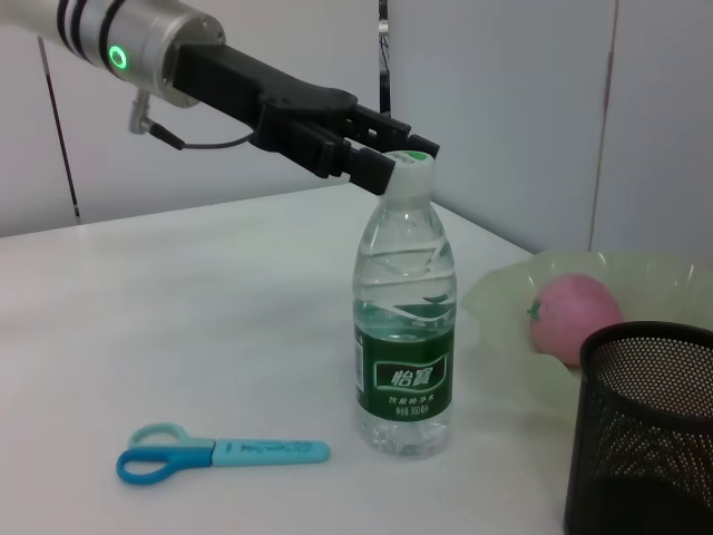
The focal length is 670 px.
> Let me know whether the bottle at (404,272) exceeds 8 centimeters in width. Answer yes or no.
no
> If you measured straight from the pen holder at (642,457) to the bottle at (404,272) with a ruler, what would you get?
approximately 14.3 centimeters
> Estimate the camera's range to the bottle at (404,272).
approximately 36.0 centimeters
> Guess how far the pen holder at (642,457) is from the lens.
approximately 28.5 centimeters
